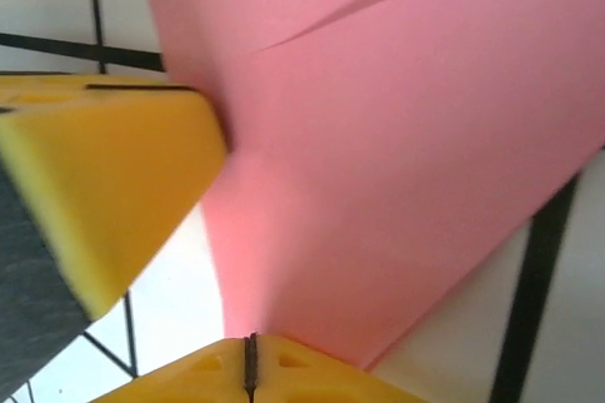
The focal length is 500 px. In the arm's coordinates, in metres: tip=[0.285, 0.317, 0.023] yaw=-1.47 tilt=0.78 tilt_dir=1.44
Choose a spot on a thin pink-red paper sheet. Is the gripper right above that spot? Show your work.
Thin pink-red paper sheet: at (411, 49)
Going straight down, the gripper lands at: (286, 341)
Offset right in the image ≈ 0.022 m
Offset up in the image ≈ 0.058 m
Image right, in the arm's axes = (cos(yaw), sin(yaw)) = (cos(-1.47), sin(-1.47)) = (0.101, -0.995)
Image up, in the arm's axes = (-sin(yaw), cos(yaw)) = (0.995, 0.101)
Move = offset right × image right + offset up × image up = 0.022 × (0.101, -0.995) + 0.058 × (0.995, 0.101) = (0.060, -0.016) m
Target = tip + move = (0.285, 0.317) + (0.060, -0.016) = (0.345, 0.301) m
Length of the move = √(0.060² + (-0.016)²) = 0.062 m
Lined up (within 0.02 m)? 0.062 ≥ 0.02, so no
